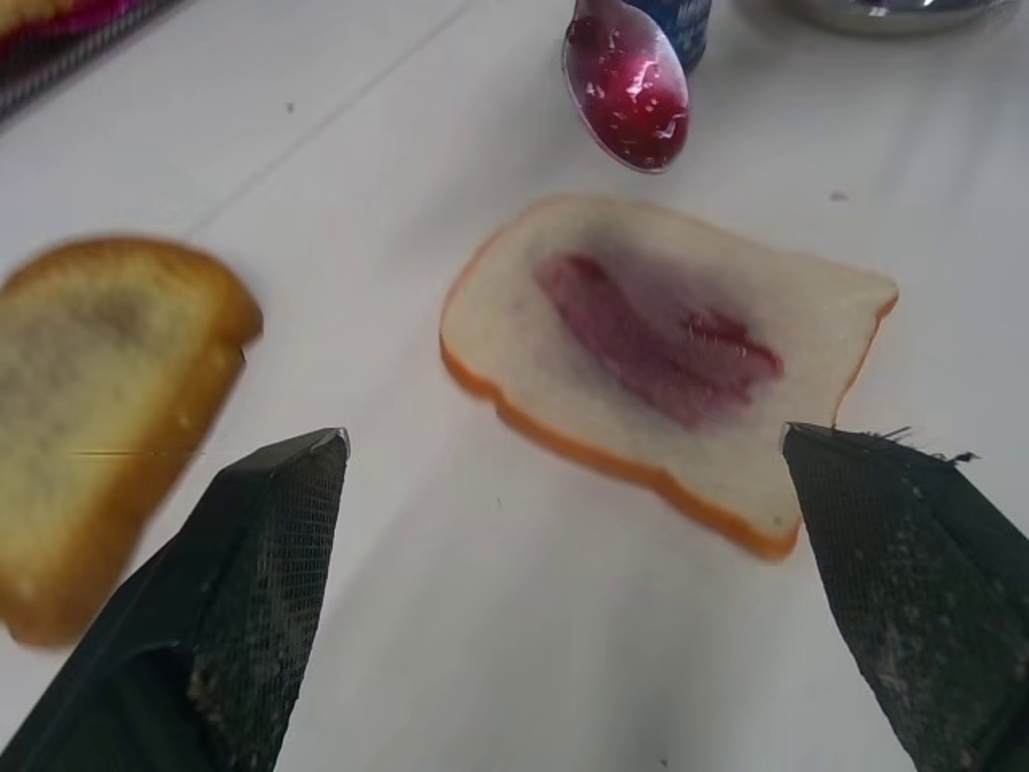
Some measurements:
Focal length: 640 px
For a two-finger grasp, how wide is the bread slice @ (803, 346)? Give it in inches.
Around 5.2 in, I'd say.

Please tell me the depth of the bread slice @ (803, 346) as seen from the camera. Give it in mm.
Maybe 205 mm.

